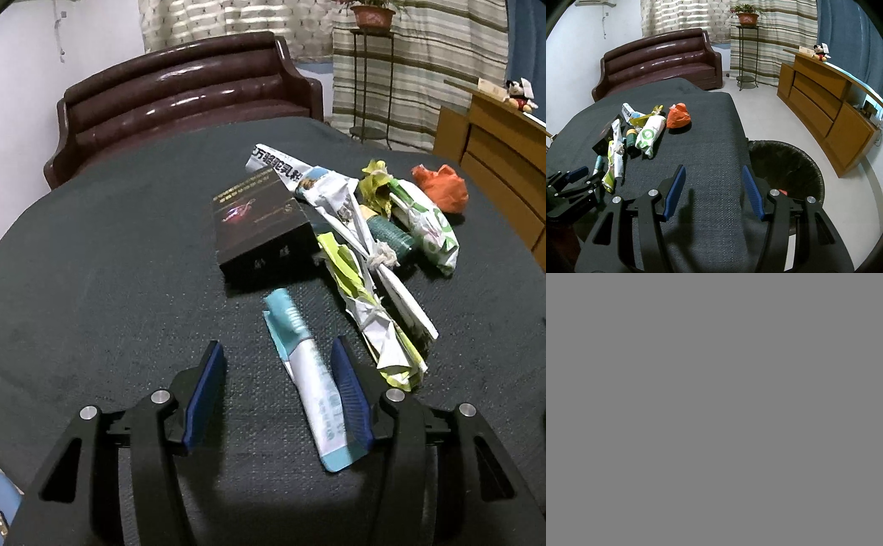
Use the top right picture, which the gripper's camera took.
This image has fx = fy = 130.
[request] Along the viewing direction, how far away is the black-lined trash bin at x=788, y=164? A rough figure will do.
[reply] 31 cm.
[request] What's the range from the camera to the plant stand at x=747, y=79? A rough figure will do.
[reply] 166 cm.
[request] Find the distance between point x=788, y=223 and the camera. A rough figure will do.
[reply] 5 cm.
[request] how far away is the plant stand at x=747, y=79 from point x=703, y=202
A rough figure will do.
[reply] 182 cm.
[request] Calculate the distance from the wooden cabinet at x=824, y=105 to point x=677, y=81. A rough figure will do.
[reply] 105 cm.
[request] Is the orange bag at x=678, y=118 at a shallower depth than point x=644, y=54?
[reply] Yes.
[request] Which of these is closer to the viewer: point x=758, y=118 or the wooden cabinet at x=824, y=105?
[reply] The wooden cabinet at x=824, y=105.
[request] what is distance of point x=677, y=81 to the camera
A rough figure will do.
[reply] 49 cm.
